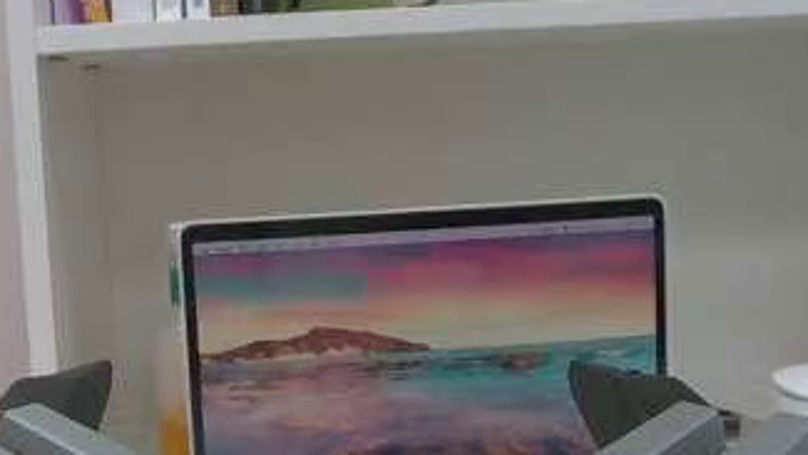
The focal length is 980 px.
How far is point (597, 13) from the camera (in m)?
0.67
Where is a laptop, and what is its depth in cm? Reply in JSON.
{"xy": [418, 334], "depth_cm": 60.6}
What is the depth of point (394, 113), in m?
0.91
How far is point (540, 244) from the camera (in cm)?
60.6
